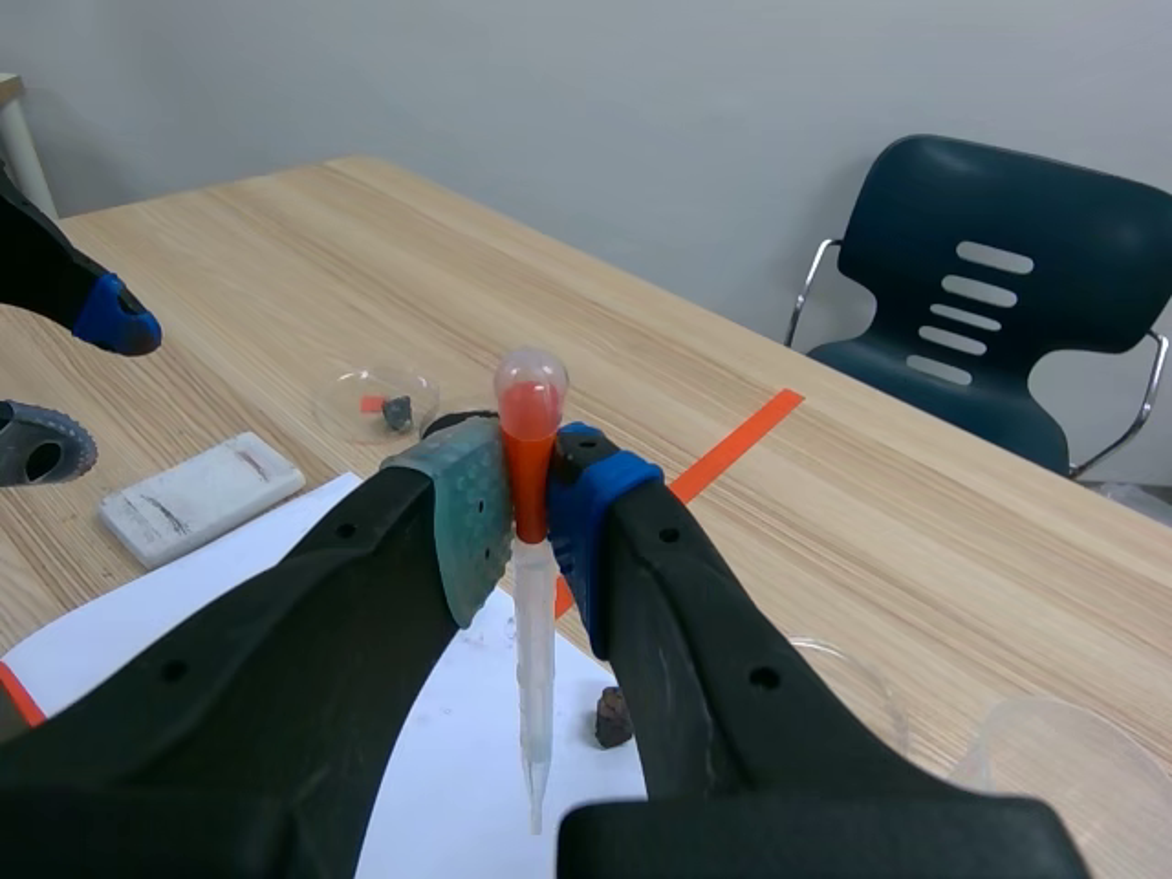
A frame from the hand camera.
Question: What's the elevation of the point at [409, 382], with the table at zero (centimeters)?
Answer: 0.0

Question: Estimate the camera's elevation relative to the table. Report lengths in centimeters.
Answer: 34.4

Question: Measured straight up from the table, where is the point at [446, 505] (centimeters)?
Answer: 27.1

